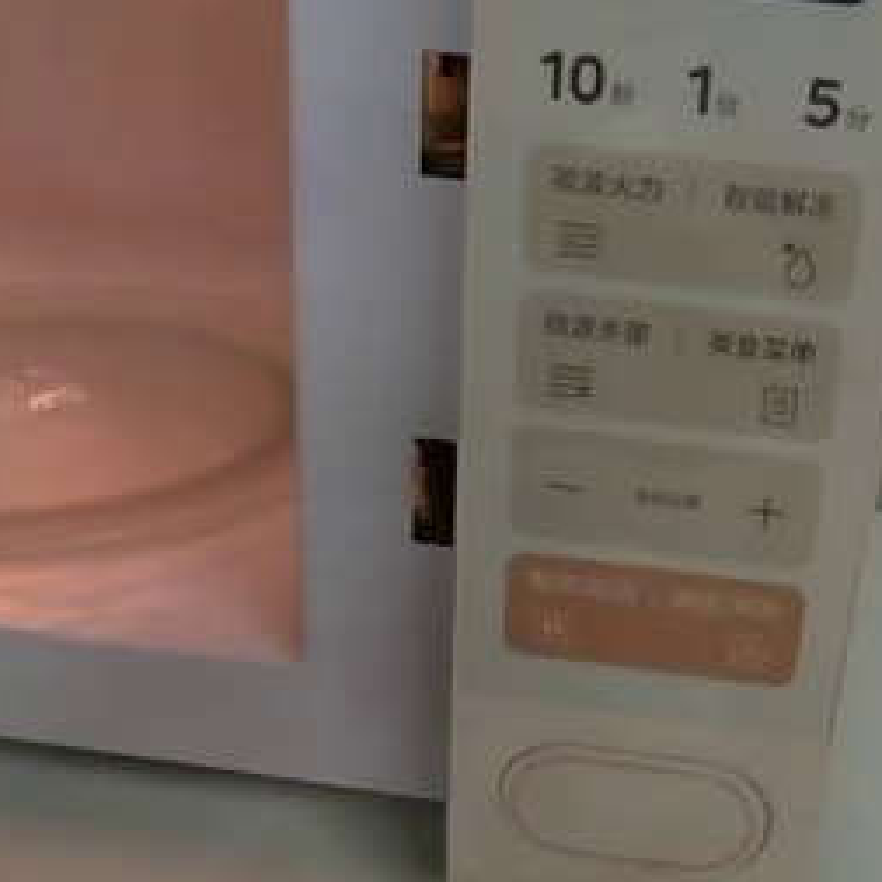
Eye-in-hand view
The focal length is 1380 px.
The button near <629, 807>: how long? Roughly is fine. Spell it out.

six centimetres

